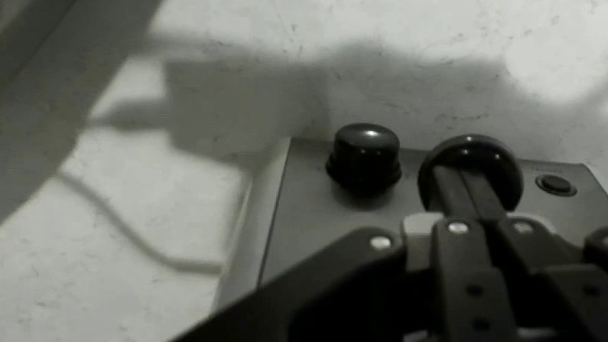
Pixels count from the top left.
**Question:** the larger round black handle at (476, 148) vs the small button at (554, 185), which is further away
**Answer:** the small button

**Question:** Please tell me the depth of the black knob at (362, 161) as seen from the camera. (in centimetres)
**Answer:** 20.5 cm

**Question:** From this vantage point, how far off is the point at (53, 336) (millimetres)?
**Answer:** 347 mm

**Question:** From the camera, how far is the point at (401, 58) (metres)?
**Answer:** 0.245 m

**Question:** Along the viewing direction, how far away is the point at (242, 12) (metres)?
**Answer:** 0.240 m

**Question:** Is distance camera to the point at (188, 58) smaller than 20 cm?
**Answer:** no

